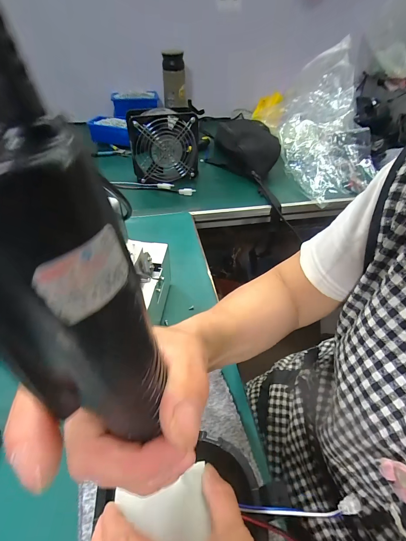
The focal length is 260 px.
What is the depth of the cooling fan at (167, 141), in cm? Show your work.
Edges: (162, 108), (162, 182)
Physical span: about 17.2 cm
Span in pixels = 182 - 108 = 74 px
Depth = focal length * physical span / span in pixels = 260 * 17.2 / 74 = 60.4 cm
